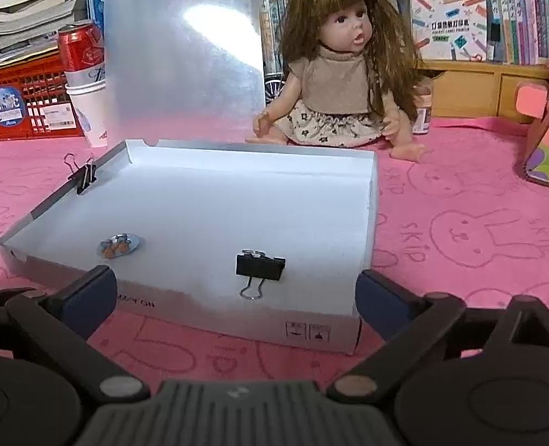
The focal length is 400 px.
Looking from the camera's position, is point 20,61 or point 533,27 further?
point 20,61

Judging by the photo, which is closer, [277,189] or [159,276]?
[159,276]

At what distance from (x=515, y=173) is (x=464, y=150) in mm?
80

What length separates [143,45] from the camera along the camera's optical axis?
49.8 cm

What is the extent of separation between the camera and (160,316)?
0.862 ft

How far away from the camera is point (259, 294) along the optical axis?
28.7cm

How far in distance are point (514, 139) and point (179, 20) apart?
495 mm

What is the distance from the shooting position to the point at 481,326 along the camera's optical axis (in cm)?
8.4

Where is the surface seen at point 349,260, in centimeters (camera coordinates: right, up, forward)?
(5.9, -3.0, 31.3)

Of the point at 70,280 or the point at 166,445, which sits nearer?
the point at 166,445

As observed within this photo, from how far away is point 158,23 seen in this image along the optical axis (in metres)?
0.492

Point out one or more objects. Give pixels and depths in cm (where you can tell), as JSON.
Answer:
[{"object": "doll", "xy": [339, 79], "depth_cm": 46.1}, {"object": "clear clipboard", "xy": [185, 47]}]

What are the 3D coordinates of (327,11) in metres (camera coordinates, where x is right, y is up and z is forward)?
(0.062, 0.229, 0.396)

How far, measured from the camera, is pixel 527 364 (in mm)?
60

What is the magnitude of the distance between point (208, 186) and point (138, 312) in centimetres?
18.3

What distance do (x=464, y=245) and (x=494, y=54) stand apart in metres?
0.338

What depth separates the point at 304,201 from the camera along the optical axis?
0.383m

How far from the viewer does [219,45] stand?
50.0cm
